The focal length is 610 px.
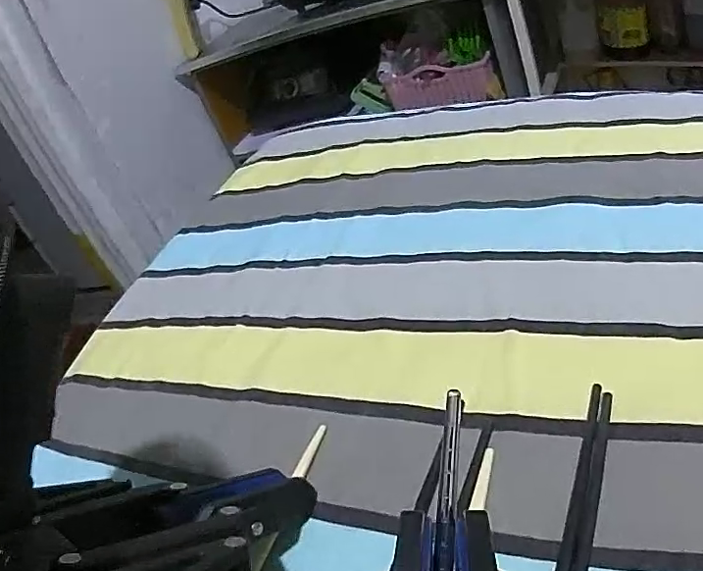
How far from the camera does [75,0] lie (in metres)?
1.041

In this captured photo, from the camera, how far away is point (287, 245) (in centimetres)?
39.9

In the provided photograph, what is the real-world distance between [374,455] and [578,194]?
192 millimetres

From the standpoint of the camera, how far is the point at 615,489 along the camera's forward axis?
0.608 ft

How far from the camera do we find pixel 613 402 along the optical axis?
213mm

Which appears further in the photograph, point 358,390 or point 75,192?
point 75,192

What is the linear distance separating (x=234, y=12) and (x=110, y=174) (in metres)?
0.543

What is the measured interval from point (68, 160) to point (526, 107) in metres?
1.021

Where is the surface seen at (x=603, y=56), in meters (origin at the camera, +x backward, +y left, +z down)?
(-1.221, -0.547, -0.541)

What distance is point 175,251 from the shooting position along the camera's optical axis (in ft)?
1.517

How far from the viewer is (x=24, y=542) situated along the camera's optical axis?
0.397 feet

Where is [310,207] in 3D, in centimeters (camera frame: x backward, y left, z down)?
(-43.1, 3.0, -5.6)

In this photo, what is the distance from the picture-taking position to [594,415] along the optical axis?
0.212m

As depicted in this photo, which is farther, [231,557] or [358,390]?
[358,390]

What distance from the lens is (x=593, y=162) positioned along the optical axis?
347mm

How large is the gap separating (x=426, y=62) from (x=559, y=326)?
3.254 feet

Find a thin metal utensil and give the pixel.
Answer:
(452, 446)

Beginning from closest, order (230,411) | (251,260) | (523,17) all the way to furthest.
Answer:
(230,411) < (251,260) < (523,17)
